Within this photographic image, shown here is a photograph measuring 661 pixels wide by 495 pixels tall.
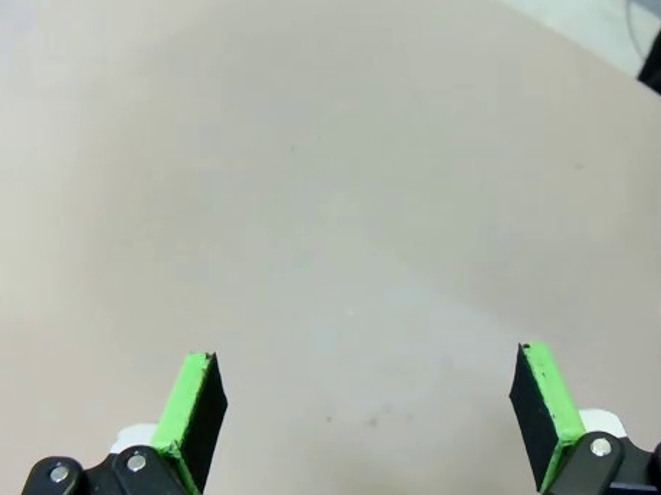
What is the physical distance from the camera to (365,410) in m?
0.297

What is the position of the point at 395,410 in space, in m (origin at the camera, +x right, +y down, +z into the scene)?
(0.037, 0.095, 0.294)

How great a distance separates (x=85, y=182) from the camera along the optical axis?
1.313 ft

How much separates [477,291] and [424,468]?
4.32 inches

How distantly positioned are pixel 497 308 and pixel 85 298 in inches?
11.33

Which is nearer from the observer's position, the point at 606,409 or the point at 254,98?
the point at 606,409

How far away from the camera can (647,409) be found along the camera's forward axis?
261 mm

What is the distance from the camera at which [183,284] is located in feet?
1.144

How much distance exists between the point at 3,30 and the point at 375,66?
47.8 cm

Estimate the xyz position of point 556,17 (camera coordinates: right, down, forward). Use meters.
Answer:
(0.663, -0.668, 1.337)

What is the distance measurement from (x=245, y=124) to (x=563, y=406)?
33.1 cm

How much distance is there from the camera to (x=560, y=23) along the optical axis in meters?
1.327

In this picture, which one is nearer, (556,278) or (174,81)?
(556,278)

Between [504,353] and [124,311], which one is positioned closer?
[504,353]

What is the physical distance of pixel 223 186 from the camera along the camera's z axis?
37.0 cm

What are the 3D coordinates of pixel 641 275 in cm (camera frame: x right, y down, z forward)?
(19.4, 1.9, 28.9)

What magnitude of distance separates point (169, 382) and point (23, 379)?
13.3 centimetres

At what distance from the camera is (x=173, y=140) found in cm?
39.5

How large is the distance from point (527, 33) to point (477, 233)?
176 millimetres

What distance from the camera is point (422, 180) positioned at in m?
0.341

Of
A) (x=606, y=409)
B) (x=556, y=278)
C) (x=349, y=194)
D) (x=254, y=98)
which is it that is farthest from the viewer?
(x=254, y=98)

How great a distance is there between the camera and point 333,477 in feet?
0.941

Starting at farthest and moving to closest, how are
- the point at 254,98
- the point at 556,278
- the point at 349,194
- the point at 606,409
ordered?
the point at 254,98 → the point at 349,194 → the point at 556,278 → the point at 606,409
